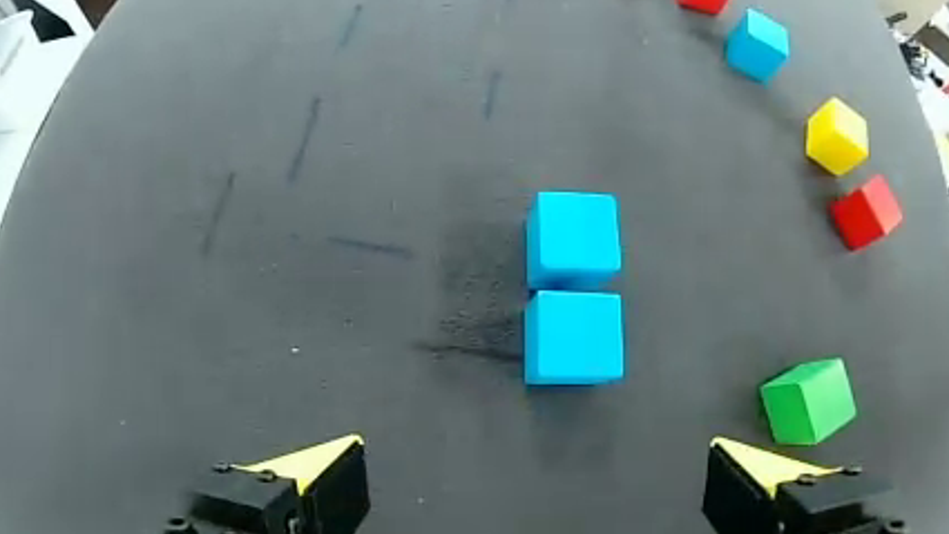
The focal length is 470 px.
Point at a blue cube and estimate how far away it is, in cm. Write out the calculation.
Pixel: (570, 329)
Edges: (573, 293), (573, 383)
Size in pixels = 383 − 293 = 90 px
Real size ≈ 3.1 cm
Distance from the camera = focal length × real size ÷ size in pixels = 470 × 3.1 ÷ 90 = 16.2 cm
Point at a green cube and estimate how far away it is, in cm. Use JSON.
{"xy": [809, 398], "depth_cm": 16.9}
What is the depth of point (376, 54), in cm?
21.4
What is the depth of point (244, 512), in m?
0.060
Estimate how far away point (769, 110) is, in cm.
25.3
